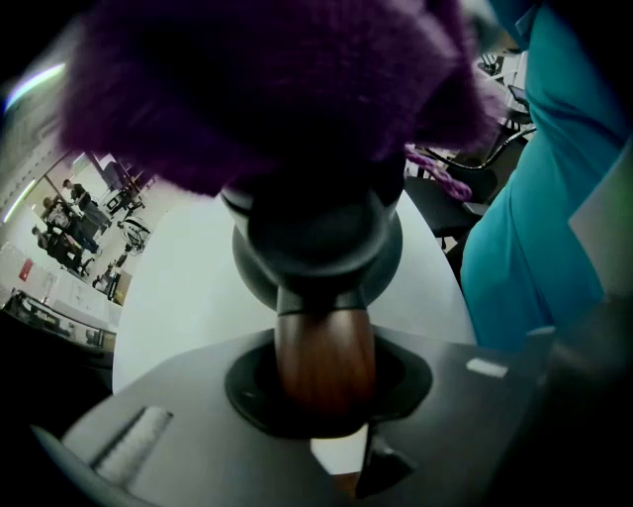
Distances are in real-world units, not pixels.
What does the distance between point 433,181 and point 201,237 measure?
1379mm

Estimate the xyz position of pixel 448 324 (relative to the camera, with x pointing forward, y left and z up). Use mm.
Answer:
(208, -238, -135)

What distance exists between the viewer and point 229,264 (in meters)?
0.278

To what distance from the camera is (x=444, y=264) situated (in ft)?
0.911

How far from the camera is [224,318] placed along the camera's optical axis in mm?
221

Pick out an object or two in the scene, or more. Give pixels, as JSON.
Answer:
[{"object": "people", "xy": [64, 223]}, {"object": "kettle", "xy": [317, 248]}]

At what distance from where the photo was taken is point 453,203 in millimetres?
755

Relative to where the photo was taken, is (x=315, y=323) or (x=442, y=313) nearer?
(x=315, y=323)

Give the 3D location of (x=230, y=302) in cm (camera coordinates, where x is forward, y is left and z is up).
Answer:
(23.7, 15.8, -9.2)

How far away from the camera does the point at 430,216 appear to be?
27.12 inches

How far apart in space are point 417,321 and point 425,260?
0.134 m

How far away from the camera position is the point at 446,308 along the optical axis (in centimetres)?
22.5

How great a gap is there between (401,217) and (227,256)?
0.419m

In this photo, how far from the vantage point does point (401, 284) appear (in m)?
0.255

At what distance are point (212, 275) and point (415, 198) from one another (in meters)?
1.009

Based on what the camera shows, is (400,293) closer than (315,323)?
No

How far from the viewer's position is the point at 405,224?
0.337 meters

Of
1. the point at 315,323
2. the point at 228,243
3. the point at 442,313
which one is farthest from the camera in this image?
the point at 228,243
